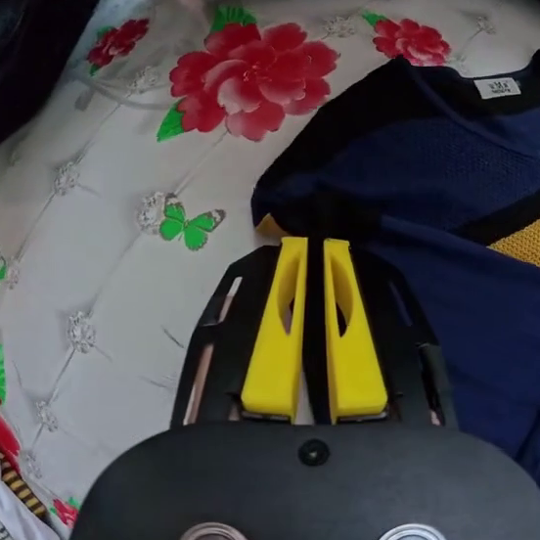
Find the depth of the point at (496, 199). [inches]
About 6.5 inches.
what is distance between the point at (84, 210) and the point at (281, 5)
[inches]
About 11.0 inches.
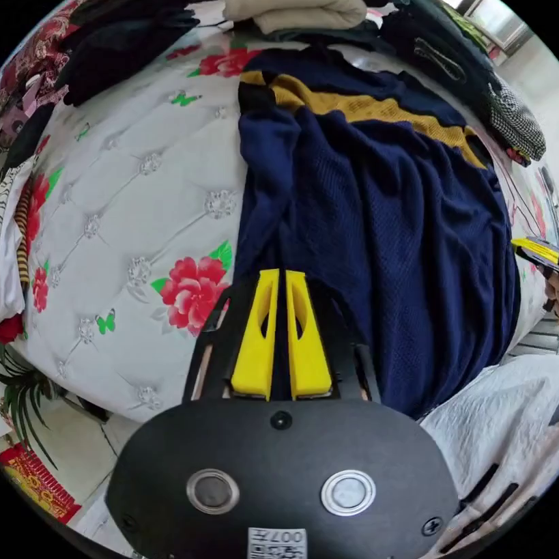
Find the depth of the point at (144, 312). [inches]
About 7.1 inches.
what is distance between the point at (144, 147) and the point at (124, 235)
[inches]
About 5.2 inches.
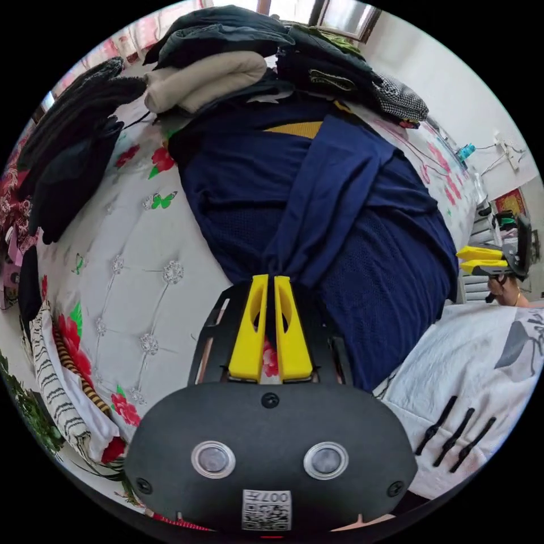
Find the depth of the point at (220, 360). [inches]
About 2.5 inches.
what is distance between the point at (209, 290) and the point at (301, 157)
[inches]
About 11.0 inches.
